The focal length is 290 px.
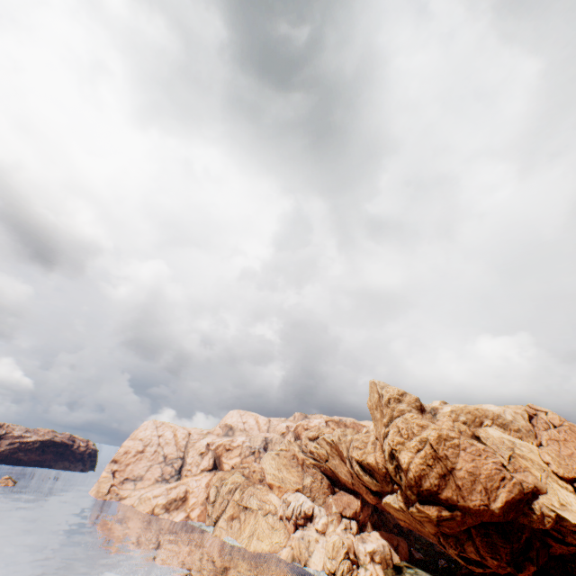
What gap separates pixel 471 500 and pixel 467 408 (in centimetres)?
2216

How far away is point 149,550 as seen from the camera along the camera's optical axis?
64625 mm

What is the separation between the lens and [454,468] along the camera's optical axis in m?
52.8

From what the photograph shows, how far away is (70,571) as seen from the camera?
49.7 m

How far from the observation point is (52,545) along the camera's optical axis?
57812mm

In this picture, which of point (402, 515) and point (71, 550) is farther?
point (402, 515)

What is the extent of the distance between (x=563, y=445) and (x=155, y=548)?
90425 millimetres

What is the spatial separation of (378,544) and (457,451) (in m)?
40.8

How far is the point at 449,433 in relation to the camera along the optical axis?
56.7m

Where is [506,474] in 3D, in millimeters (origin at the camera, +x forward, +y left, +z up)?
(51281, -38862, -33253)

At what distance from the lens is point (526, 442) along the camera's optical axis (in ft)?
209

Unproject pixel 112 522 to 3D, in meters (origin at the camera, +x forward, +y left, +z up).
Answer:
(78.25, 47.56, -63.70)

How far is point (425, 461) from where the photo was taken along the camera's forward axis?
54.7 metres

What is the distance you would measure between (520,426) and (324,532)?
2237 inches

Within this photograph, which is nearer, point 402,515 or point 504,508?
point 504,508

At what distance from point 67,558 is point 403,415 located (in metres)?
71.8

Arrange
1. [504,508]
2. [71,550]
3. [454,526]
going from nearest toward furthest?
[504,508] < [454,526] < [71,550]

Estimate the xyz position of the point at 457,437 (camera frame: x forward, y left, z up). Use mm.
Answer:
(56594, -33337, -29446)

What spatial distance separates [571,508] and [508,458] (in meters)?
10.1

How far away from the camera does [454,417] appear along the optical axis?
66.9 metres

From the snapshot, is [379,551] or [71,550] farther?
[379,551]

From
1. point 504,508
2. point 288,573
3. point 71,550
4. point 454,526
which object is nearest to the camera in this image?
point 504,508

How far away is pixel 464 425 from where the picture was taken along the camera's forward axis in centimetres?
6556
